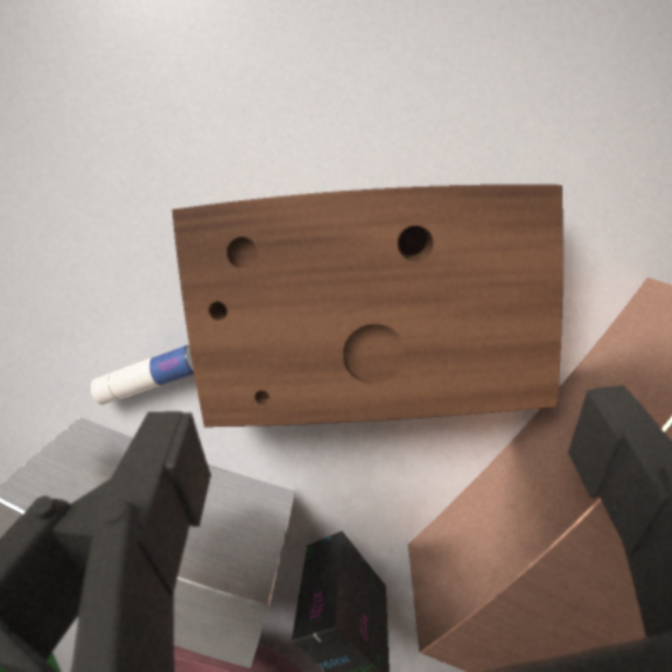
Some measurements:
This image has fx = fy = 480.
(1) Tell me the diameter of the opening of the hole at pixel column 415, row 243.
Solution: 1.0 centimeters
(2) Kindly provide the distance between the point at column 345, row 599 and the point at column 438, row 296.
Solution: 10.8 centimeters
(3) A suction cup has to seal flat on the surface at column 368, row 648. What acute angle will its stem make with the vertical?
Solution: 89°
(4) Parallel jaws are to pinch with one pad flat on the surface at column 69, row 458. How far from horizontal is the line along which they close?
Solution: 0°
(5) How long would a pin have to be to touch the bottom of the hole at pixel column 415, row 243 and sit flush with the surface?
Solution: 1.5 centimeters
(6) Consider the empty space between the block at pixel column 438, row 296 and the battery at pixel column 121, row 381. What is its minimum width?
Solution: 0.7 centimeters
